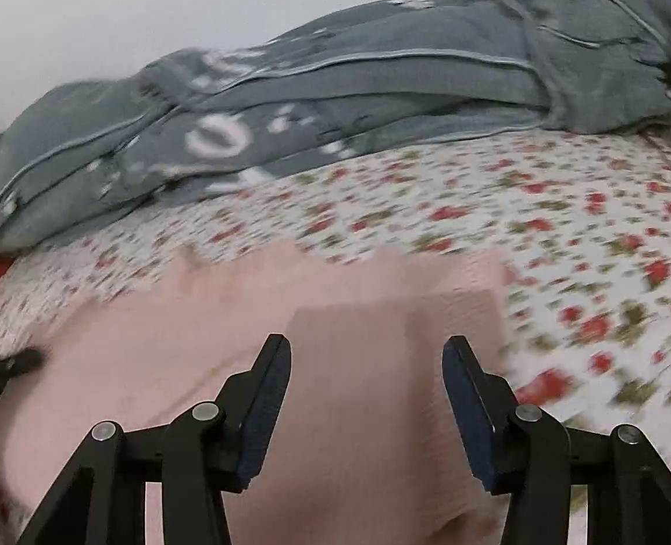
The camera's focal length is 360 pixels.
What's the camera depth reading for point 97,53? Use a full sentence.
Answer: The distance from the camera to point 97,53 is 65.5 centimetres.
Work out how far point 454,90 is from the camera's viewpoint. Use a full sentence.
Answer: From where the picture was taken, point 454,90 is about 38.8 centimetres away.
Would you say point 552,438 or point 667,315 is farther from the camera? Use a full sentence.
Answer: In this photo, of point 552,438 and point 667,315, the more distant one is point 667,315.
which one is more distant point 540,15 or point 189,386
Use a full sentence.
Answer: As for point 540,15 and point 189,386, the farther away is point 540,15.
